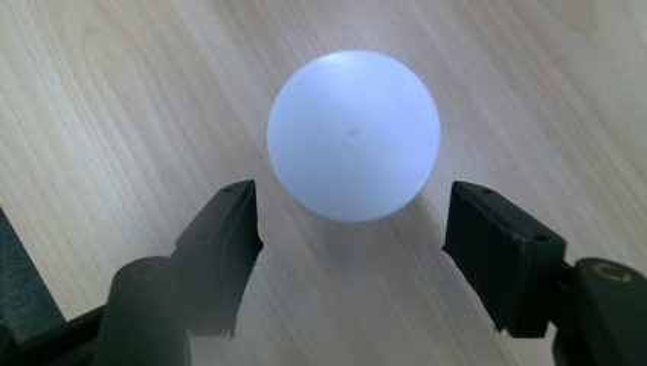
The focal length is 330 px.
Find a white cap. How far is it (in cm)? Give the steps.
Pixel: (353, 128)
Edges: (278, 98), (430, 173)
Span in the image = sqrt((430 - 278)**2 + (173 - 98)**2) = 169 px
Real span ~ 4.0 cm
Depth = focal length * real span / span in the image = 330 * 4.0 / 169 = 7.8 cm
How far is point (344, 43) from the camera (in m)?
0.131
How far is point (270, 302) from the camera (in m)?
0.137
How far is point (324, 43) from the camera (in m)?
0.131
